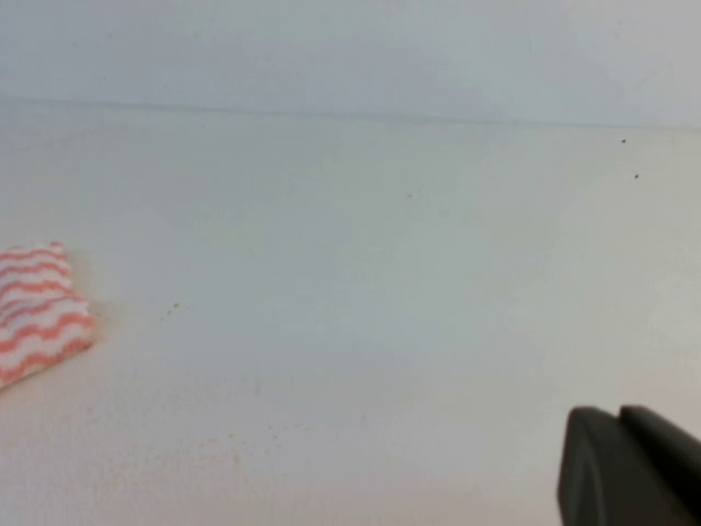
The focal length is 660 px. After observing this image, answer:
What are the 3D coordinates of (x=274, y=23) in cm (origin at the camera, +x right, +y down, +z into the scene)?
(-5.6, -20.5, 55.3)

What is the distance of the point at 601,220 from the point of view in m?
0.463

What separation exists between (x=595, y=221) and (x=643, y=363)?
144 millimetres

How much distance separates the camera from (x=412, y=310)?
1.280ft

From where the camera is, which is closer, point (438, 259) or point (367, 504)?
point (367, 504)

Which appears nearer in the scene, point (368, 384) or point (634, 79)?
point (368, 384)

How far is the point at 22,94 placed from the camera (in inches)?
23.83

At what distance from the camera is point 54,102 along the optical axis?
58.9cm

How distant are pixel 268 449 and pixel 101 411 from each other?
8.6 cm

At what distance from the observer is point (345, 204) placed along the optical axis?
47.6 cm

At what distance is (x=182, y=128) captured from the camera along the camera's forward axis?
559 millimetres

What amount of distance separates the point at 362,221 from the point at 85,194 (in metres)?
0.201

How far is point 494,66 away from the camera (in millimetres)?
563

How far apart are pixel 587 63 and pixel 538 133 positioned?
68mm

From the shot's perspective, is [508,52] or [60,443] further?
[508,52]

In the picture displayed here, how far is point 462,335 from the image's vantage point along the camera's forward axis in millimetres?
369

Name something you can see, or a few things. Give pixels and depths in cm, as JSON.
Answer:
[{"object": "folded cloth", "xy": [38, 307], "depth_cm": 35.9}]

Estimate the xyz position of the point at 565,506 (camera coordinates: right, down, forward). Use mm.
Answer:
(38, 40, 114)
